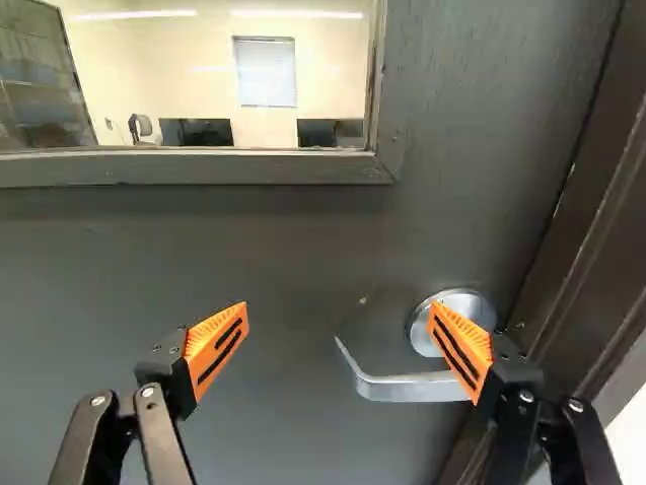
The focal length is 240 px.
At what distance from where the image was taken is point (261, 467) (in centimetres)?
34.3

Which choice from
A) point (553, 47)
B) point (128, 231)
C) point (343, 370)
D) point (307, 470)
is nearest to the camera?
point (553, 47)

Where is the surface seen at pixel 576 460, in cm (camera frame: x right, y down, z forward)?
(9.0, 7.7, 7.4)

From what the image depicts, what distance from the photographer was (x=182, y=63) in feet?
0.585

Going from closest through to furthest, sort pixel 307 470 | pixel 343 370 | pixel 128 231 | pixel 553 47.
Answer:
pixel 553 47
pixel 128 231
pixel 343 370
pixel 307 470

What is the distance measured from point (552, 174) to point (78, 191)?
0.381 m

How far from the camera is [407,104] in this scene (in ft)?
0.583

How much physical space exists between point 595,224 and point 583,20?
141 mm

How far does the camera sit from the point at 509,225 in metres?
0.208

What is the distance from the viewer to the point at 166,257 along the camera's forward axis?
0.219m

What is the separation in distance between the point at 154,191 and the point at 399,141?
0.195 m

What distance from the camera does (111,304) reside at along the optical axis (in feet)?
0.776

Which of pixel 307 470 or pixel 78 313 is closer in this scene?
pixel 78 313

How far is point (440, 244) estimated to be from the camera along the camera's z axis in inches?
8.49

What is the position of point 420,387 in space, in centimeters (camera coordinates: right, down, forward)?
(7.8, 11.6, 18.5)

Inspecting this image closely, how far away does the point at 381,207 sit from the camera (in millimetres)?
204

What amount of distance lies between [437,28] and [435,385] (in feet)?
0.847

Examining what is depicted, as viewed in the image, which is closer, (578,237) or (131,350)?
(578,237)

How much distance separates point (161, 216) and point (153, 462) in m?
0.178

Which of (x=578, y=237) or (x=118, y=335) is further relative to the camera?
(x=118, y=335)

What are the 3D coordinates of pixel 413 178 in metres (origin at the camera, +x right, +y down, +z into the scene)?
(0.073, -0.052, 0.195)

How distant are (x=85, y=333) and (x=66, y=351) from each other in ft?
0.137

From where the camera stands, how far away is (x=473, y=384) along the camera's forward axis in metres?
0.119
